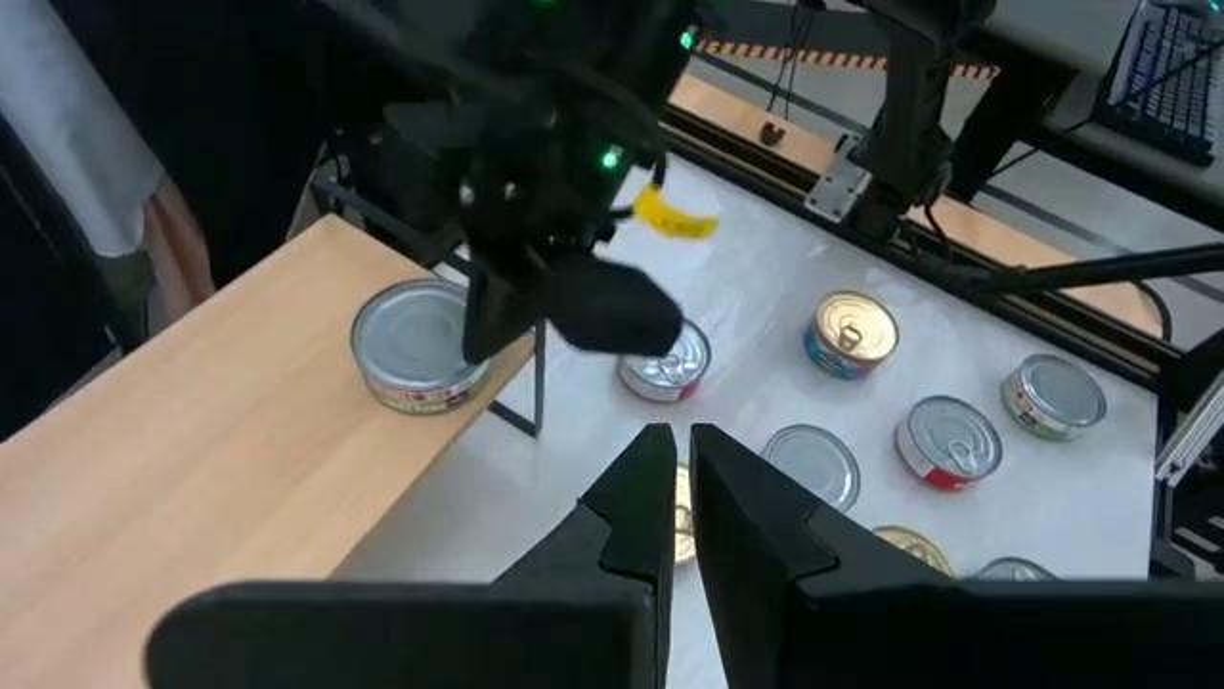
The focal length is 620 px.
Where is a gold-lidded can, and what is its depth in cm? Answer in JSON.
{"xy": [852, 335], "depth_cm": 61.4}
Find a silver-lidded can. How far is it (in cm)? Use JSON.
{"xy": [806, 450], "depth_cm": 54.2}
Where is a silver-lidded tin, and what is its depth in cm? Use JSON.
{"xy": [1056, 404], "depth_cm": 61.2}
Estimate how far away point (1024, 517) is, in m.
0.569
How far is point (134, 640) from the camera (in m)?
0.294
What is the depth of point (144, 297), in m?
1.407
